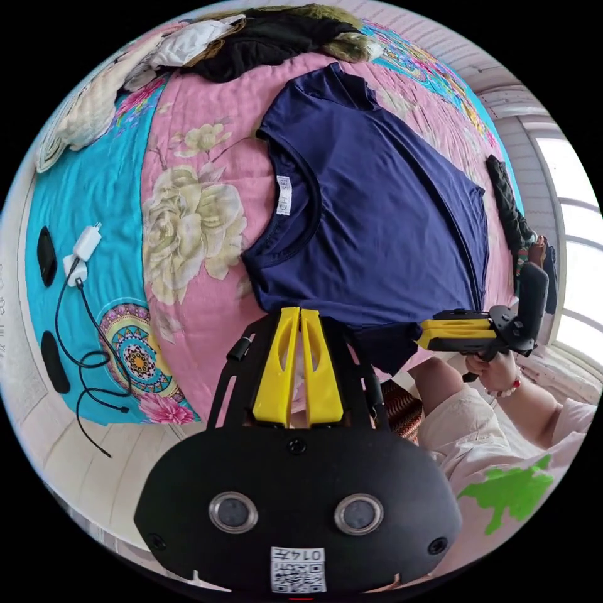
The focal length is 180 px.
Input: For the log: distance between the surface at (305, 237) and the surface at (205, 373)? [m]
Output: Approximately 0.248 metres.
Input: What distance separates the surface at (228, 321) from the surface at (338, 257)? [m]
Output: It's about 0.174 metres.
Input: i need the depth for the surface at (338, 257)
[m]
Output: Estimated at 0.242 metres.
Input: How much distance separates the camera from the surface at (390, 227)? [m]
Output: Looks like 0.257 metres.
